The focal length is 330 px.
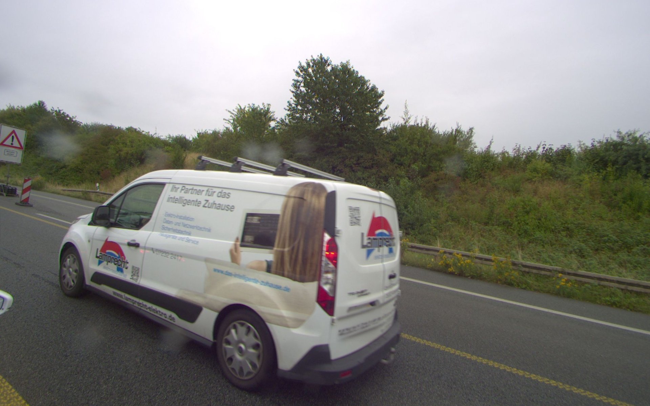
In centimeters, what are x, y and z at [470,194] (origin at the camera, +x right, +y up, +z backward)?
(811, 98, -1884)

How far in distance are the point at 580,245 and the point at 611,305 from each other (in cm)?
484

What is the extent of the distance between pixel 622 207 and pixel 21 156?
31.9 metres

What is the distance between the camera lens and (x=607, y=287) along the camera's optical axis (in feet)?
31.6

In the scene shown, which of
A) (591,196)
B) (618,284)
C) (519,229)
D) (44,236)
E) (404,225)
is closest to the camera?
(404,225)

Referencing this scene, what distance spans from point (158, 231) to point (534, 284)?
421 inches

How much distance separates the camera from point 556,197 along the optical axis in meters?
16.4

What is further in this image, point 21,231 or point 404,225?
point 21,231

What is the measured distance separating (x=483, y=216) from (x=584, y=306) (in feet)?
27.4

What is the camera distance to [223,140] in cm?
2926

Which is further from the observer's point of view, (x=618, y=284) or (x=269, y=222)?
(x=618, y=284)

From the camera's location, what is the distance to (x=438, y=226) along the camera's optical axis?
54.2 ft

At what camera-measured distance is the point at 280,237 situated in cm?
267

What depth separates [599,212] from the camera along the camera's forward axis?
15.0 meters

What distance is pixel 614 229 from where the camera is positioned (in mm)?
14073

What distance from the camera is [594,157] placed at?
17951mm

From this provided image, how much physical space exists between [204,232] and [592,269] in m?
12.1

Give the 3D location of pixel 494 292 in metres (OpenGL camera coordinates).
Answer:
(4.43, -2.04, -8.82)

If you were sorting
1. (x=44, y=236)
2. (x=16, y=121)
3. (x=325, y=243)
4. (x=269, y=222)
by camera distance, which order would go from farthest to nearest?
1. (x=16, y=121)
2. (x=44, y=236)
3. (x=269, y=222)
4. (x=325, y=243)

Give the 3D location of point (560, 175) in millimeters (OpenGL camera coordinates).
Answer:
(12747, 1950, -18228)

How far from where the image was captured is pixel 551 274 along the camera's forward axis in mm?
10250

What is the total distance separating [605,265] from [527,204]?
4072mm

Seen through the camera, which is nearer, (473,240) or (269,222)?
(269,222)
